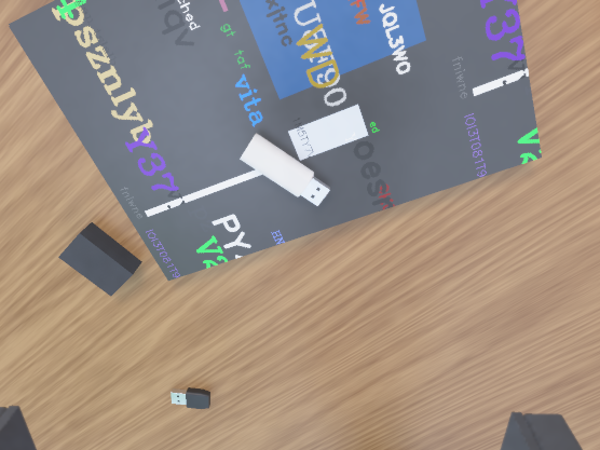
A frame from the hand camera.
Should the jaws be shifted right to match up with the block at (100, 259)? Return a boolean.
False
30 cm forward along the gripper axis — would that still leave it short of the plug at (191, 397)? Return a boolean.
False
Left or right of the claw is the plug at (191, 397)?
left
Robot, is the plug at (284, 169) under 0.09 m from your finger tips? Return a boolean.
False
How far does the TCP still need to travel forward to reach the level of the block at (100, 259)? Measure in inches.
7.0
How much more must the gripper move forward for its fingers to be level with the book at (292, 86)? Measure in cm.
17.3
